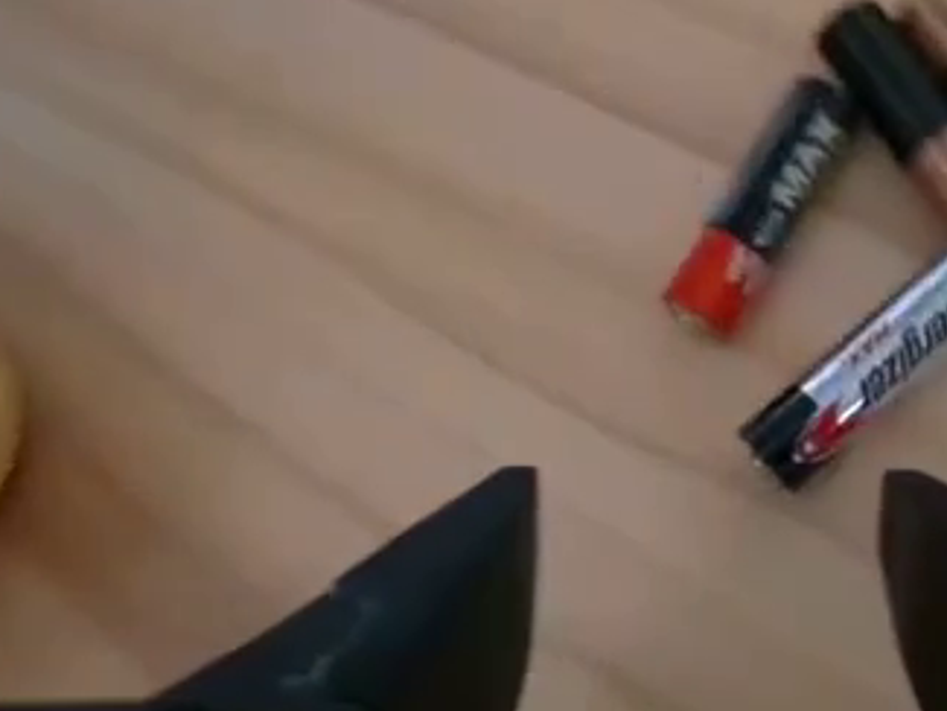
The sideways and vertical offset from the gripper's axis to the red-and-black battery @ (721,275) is 0.01 m to the right and 0.01 m up.
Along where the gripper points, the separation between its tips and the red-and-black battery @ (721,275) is 0.06 m.
